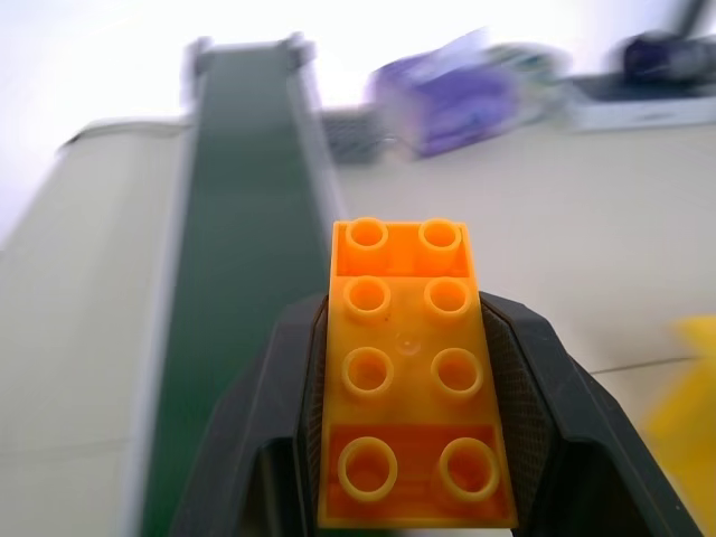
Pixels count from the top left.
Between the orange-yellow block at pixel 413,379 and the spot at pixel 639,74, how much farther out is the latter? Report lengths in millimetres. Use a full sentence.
The additional distance from the camera to the spot at pixel 639,74, beyond the orange-yellow block at pixel 413,379, is 420 millimetres.

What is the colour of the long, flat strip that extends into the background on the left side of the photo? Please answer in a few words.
Dark green

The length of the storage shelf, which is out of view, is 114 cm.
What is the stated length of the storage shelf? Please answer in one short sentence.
The stated length of the storage shelf is 114 cm.

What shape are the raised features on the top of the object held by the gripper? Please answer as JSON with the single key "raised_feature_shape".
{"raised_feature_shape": "hollow circular studs"}

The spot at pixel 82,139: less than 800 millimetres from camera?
yes

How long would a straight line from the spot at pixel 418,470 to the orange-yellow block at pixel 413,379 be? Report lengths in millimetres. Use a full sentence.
The spot at pixel 418,470 and the orange-yellow block at pixel 413,379 are 15 millimetres apart.

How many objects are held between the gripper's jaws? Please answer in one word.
One

